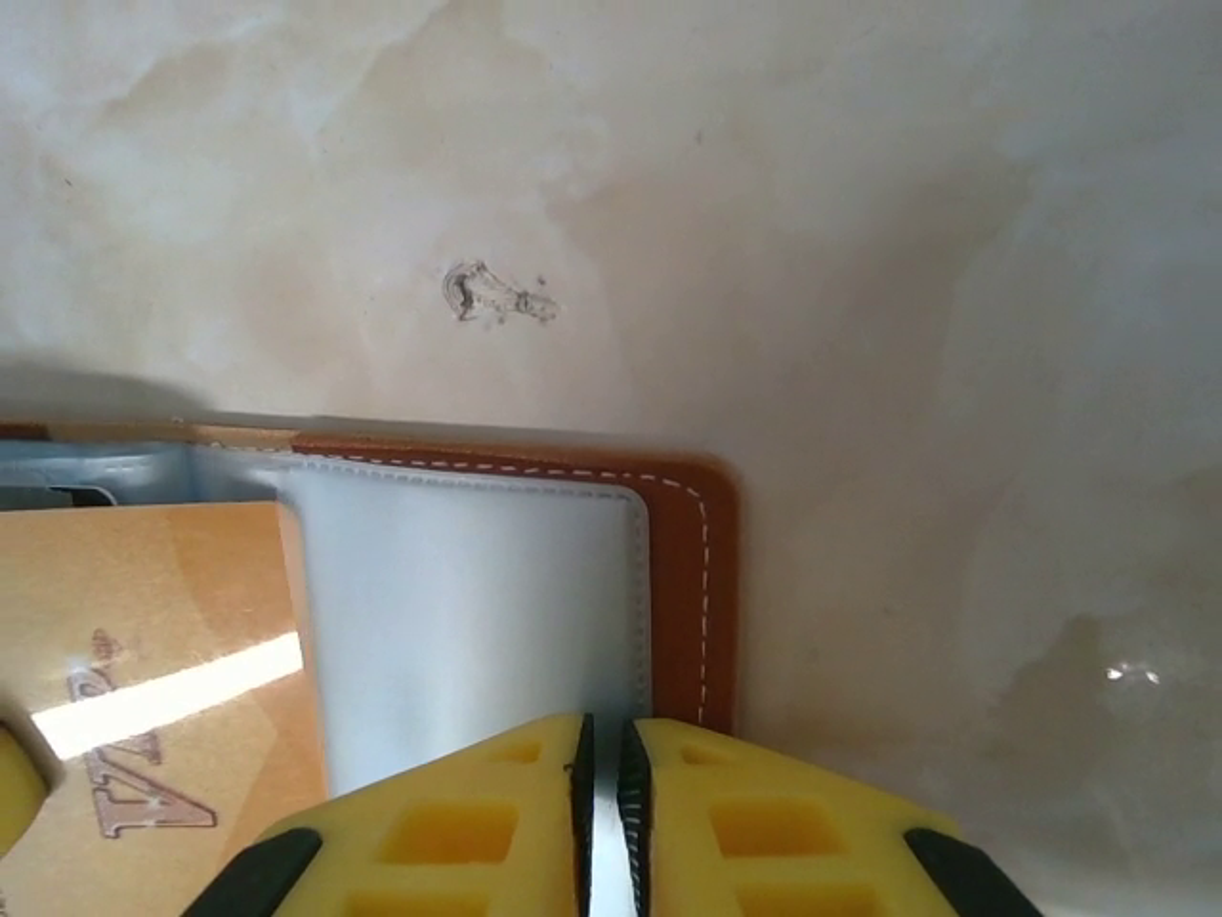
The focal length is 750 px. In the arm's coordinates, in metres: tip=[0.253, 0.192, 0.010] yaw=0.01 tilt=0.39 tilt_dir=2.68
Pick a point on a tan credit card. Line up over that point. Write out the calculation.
Tan credit card: at (149, 648)
Going straight down, the gripper lands at: (620, 743)
Error right in the image ~ -0.063 m
Error up in the image ~ 0.009 m
Image right, in the arm's axes = (cos(yaw), sin(yaw)) = (cos(0.01), sin(0.01)) = (1.000, 0.010)
Image up, in the arm's axes = (-sin(yaw), cos(yaw)) = (-0.010, 1.000)
Move = error right * image right + error up * image up = -0.063 * (1.000, 0.010) + 0.009 * (-0.010, 1.000) = (-0.063, 0.008) m
Target = tip + move = (0.253, 0.192) + (-0.063, 0.008) = (0.190, 0.200) m
Length of the move = sqrt((-0.063)**2 + 0.008**2) = 0.064 m
Lined up before moving (within 0.02 m)? 0.064 >= 0.02, so no
